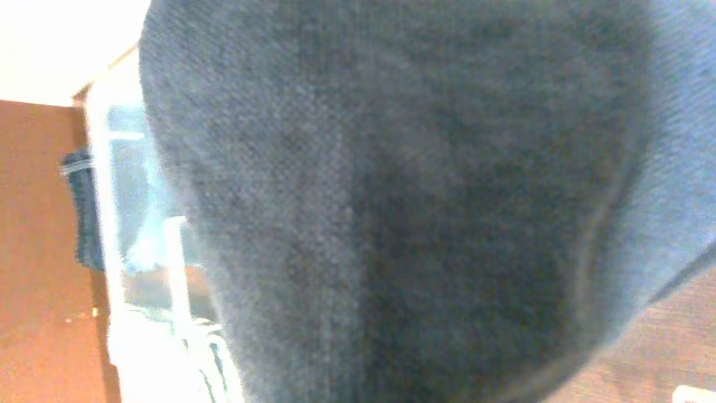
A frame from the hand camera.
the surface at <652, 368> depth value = 7.0 in
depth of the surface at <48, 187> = 26.9 in
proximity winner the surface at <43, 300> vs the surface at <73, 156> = the surface at <73, 156>
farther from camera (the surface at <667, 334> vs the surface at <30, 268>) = the surface at <30, 268>
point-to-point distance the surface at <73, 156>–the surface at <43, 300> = 12.6 in
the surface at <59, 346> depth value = 26.7 in
